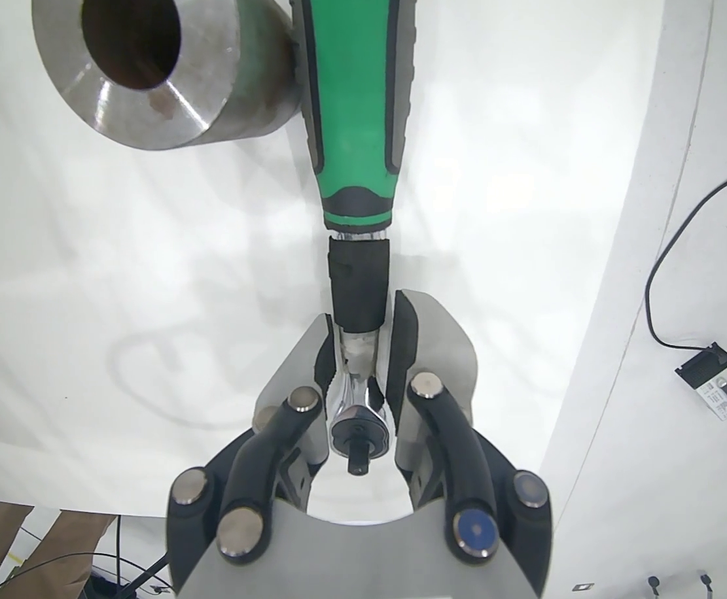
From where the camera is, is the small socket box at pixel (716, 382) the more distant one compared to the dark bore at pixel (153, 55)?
Yes.

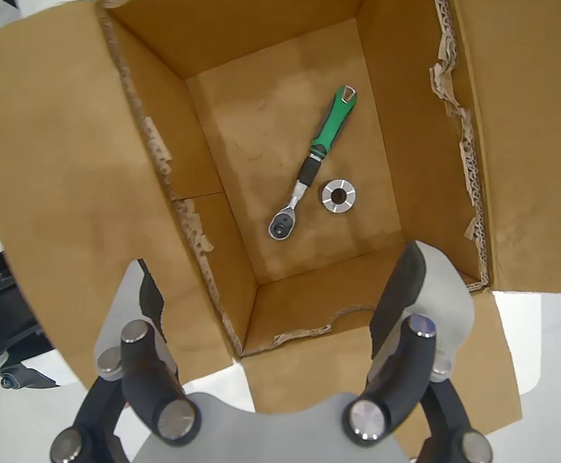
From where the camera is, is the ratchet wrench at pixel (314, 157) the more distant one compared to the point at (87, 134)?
Yes.

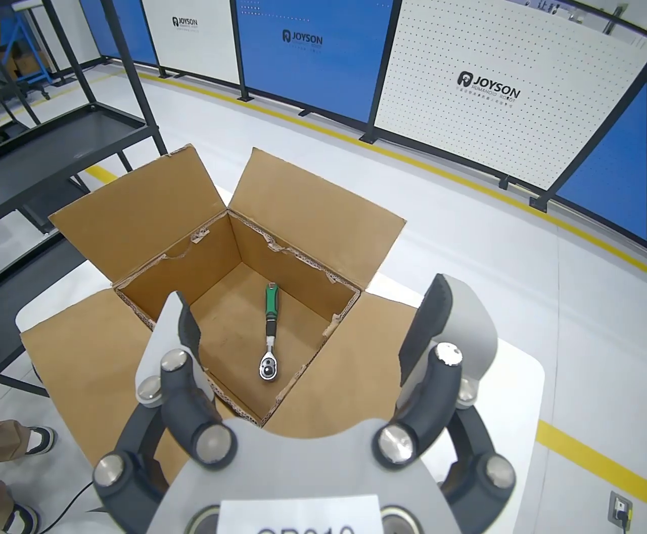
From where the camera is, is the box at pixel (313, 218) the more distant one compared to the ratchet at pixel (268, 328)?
No.

